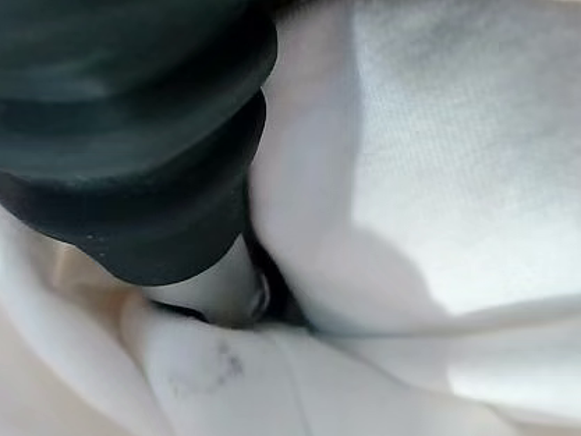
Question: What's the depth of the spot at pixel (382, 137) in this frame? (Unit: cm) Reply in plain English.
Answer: The spot at pixel (382, 137) lies at roughly 6.8 cm from the camera.

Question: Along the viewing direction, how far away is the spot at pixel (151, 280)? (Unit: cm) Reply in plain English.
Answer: The spot at pixel (151, 280) lies at roughly 6.5 cm from the camera.

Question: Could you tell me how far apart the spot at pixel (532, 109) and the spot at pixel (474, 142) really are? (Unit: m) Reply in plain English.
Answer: The segment joining the spot at pixel (532, 109) and the spot at pixel (474, 142) has a length of 0.013 m.

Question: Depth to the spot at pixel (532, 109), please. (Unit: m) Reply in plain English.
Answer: The depth of the spot at pixel (532, 109) is 0.074 m.

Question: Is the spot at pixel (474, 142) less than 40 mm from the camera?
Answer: No

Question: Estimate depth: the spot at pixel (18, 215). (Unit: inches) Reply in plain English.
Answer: The spot at pixel (18, 215) appears at a camera distance of 2.5 in.

